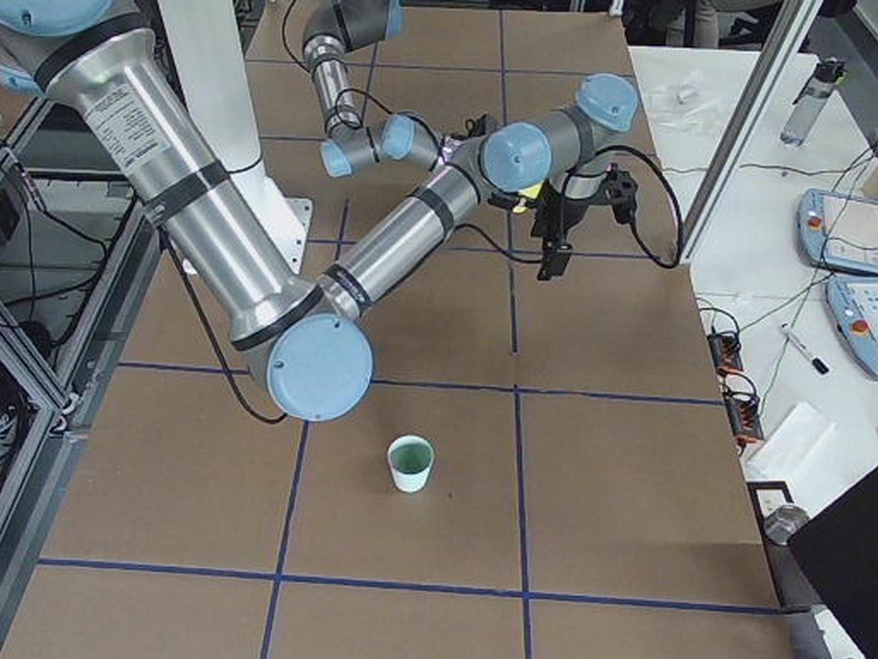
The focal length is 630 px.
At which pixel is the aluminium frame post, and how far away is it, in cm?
(791, 26), 101.6 cm
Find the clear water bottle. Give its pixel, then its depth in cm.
(830, 71), 174.0 cm
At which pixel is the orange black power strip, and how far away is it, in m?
(738, 396), 1.310 m
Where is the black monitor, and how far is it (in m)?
(875, 552), 0.826 m
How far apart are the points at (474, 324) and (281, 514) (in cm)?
56.6
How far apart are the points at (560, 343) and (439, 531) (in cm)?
49.1
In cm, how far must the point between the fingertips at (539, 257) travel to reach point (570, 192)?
18.8
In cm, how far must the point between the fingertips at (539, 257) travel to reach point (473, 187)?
24.2
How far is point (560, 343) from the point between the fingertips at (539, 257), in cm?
28.2
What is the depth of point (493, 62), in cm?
195.9
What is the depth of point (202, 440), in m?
1.167
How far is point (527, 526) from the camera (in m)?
1.072
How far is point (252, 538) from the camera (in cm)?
106.0
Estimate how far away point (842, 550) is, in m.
0.887
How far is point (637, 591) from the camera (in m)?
1.009
